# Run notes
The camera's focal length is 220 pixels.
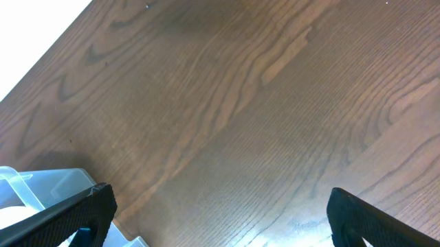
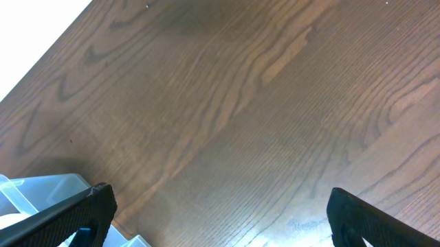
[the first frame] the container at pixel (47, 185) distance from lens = 329 millimeters
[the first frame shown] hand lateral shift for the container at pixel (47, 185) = Left: 255 millimeters
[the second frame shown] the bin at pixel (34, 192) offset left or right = Left: 254 millimeters
